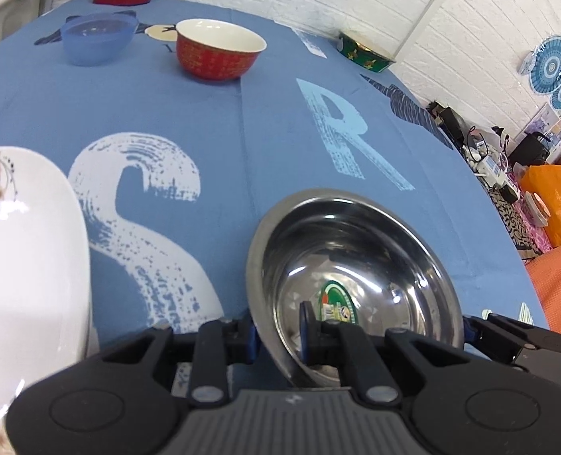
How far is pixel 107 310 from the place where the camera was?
0.443ft

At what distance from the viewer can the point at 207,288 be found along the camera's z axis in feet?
0.545

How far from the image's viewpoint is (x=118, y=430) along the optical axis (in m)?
0.042

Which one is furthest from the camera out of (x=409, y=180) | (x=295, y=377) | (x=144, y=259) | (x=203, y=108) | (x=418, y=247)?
(x=409, y=180)

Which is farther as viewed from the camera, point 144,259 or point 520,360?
point 144,259

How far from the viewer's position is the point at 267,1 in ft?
1.871

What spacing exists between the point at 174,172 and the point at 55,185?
10.3 centimetres

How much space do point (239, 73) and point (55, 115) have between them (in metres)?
0.200

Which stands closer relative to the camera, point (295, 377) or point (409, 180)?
point (295, 377)

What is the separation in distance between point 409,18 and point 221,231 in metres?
0.829

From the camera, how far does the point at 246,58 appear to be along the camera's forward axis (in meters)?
0.276

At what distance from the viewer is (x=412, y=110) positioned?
53.3cm

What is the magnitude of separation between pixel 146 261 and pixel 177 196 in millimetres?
54

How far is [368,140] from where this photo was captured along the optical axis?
1.168 feet

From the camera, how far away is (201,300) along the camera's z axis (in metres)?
0.160

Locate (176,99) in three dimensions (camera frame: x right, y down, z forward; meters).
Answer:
(-0.105, -0.127, 0.263)

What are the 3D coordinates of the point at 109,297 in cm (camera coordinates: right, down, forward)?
(-9.4, 3.7, 13.9)

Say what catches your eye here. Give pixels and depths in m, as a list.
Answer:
- steel bowl (351, 274): 0.195 m
